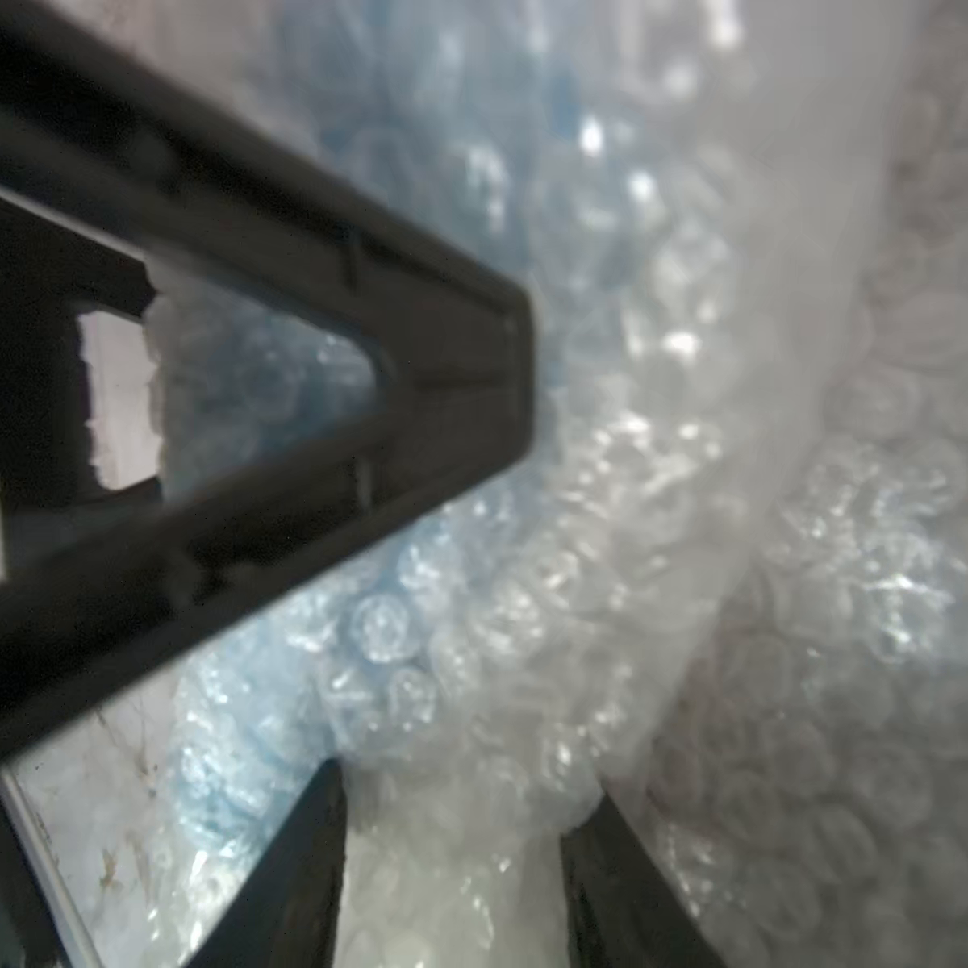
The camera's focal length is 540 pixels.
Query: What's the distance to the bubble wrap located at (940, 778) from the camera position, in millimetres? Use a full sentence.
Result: Relative to the camera, the bubble wrap located at (940, 778) sits at a depth of 71 mm.
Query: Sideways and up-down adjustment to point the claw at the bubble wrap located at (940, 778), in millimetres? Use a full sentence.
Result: Relative to where the gripper currently aims, the bubble wrap located at (940, 778) lies 64 mm right and 23 mm up.
